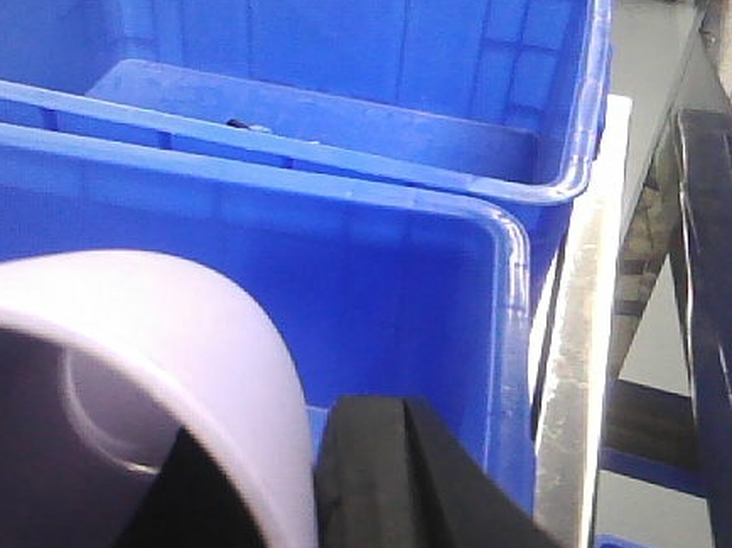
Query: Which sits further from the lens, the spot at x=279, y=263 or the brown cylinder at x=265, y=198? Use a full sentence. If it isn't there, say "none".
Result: none
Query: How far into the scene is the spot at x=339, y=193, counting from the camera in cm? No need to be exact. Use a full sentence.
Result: From the lens, the spot at x=339, y=193 is about 38 cm away.
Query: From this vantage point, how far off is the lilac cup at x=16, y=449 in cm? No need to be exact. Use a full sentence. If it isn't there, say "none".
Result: The range from the camera to the lilac cup at x=16, y=449 is 15 cm.
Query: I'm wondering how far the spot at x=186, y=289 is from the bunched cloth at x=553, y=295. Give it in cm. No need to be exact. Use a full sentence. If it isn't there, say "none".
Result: none
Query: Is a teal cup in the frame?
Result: No.
